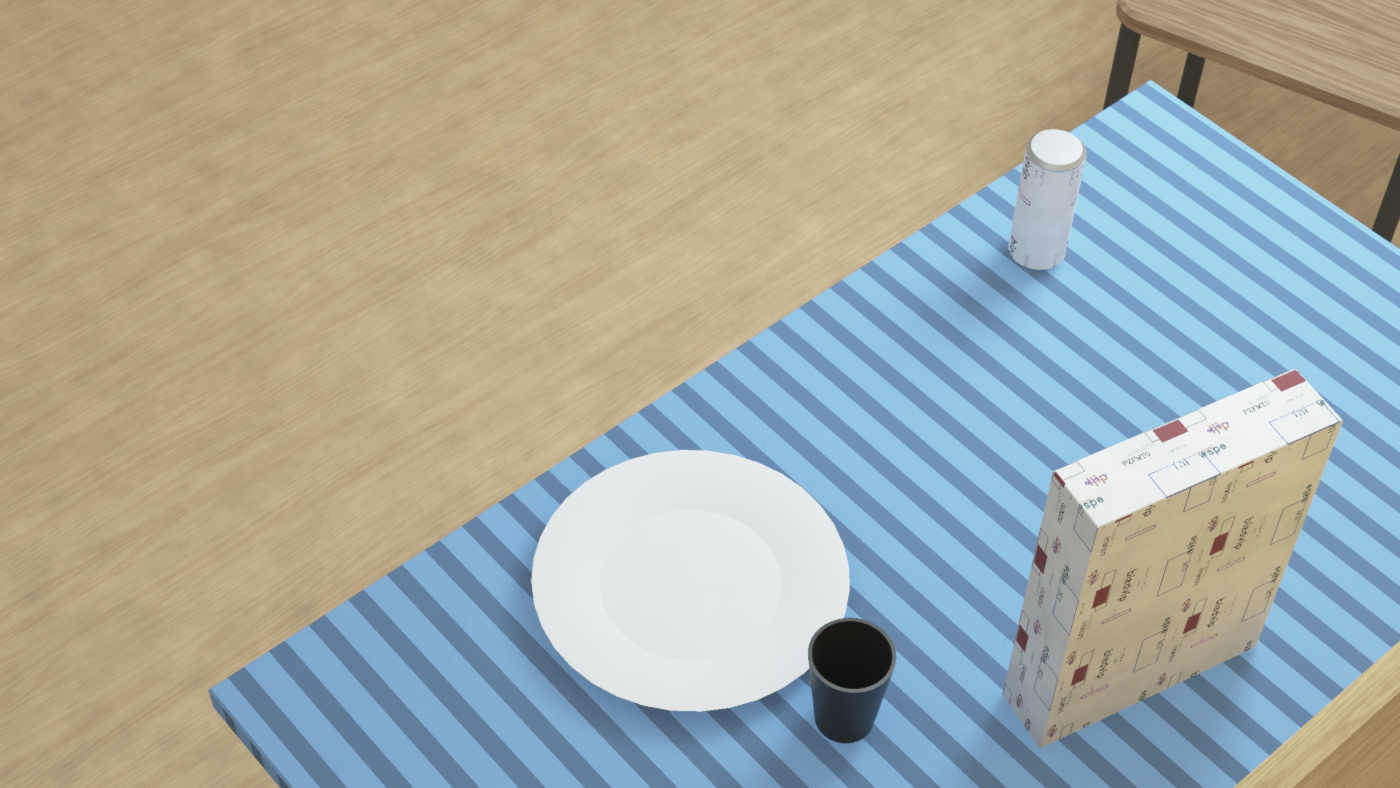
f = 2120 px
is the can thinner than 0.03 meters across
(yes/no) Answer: No
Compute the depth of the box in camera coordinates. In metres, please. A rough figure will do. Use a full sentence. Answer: From the lens, the box is about 1.5 meters away.
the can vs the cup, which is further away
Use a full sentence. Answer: Of the can and the cup, the one with the larger depth is the can.
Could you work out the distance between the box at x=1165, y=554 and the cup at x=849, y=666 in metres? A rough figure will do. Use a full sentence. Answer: Between the box at x=1165, y=554 and the cup at x=849, y=666, the distance is 0.3 meters.
